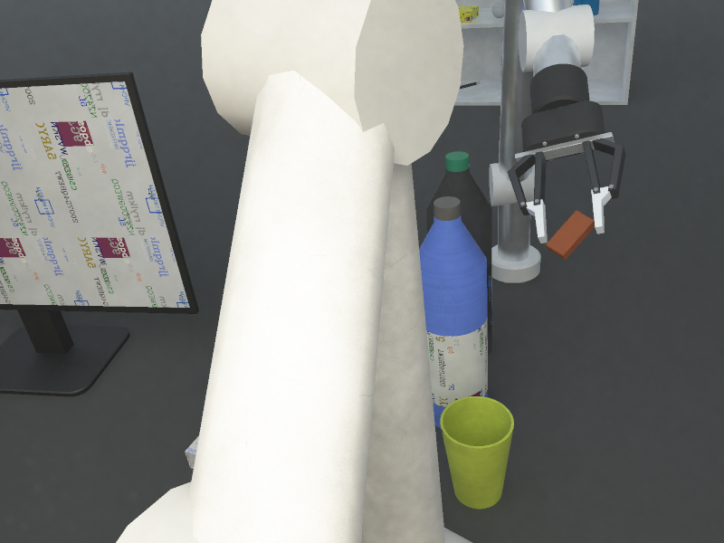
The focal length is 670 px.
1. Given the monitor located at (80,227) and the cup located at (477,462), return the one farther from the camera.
the monitor
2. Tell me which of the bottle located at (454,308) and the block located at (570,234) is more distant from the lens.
the bottle
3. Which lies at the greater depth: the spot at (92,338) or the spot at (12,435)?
the spot at (92,338)
